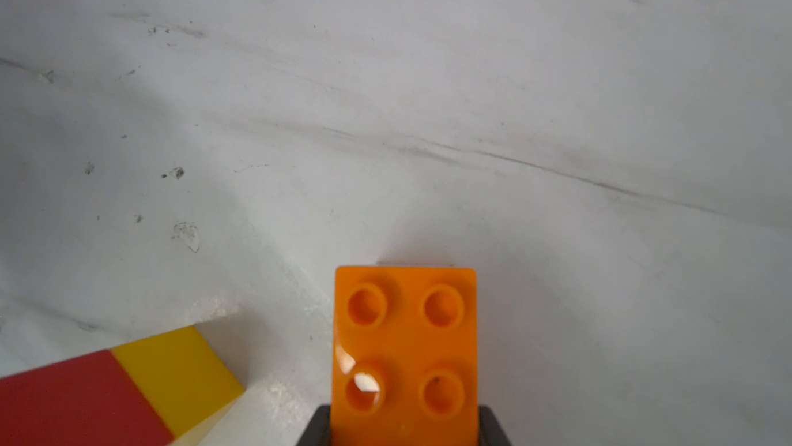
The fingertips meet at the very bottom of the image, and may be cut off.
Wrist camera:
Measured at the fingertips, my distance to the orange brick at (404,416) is 2.1 centimetres.
